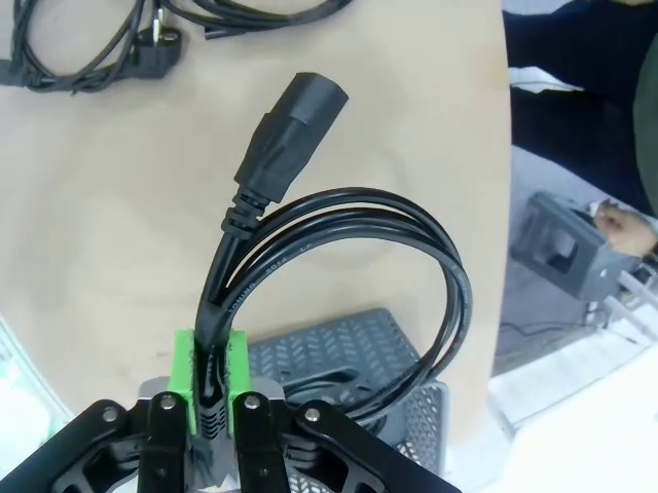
1. I need the depth offset of the point at x=27, y=419 relative to the point at x=96, y=140, please. Answer in centimetres. Number only.
12.2
2. The plug located at x=293, y=123 — depth? Answer in centimetres. Number only.
10.5
3. The point at x=477, y=396 closer than the point at x=599, y=443? Reply YES or NO.
YES.
4. Camera-to-point at x=428, y=148 range? Answer in centimetres. Number only.
32.0
5. Next, the distance between the plug located at x=293, y=123 and the point at x=428, y=148. Answer in centimetres. Number only.
24.3
